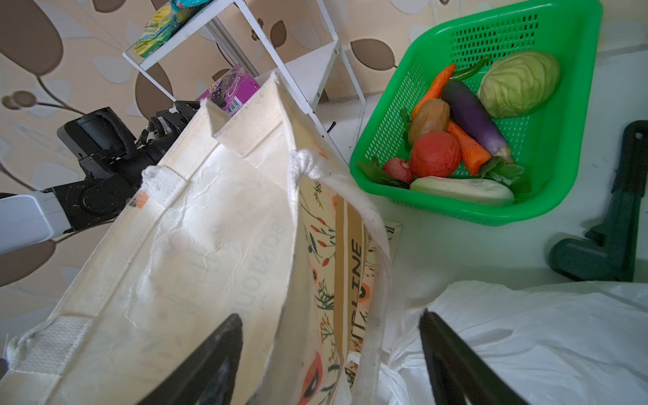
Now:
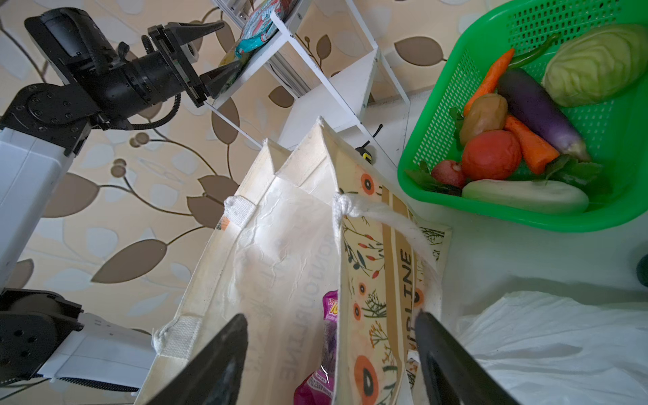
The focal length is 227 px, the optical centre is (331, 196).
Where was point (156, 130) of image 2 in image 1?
[49, 91]
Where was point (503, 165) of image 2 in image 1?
[446, 163]
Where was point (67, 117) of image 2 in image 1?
moved
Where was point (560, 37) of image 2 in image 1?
[490, 59]
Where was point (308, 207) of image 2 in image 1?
[251, 193]
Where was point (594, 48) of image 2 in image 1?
[519, 65]
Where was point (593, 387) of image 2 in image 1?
[520, 366]
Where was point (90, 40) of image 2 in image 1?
moved
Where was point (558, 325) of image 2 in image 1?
[493, 311]
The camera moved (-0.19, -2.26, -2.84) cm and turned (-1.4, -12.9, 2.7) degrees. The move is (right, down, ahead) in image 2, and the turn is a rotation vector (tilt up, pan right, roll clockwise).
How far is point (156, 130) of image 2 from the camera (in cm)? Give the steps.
Same point in image 1: (49, 91)
Lens distortion: small, but non-square pixels can throw off triangulation
Estimated depth ≈ 58.4 cm
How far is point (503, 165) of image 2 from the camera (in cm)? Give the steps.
Same point in image 1: (446, 163)
Lens distortion: small
Corrected for the turn = (446, 163) rotated by (1.4, 12.9, -2.7) degrees = (518, 144)
Parallax in y = 144 - 165 = -21 px
Pixels from centre = 144 - 196 = -52 px
Depth = (focal length * move down - pixels from centre * move ahead) / parallax = (227 * (-2.26) - (-52) * (-2.84)) / (-21) = (-513.02 - 147.68) / (-21) = -660.7 / (-21) = 31.5 cm
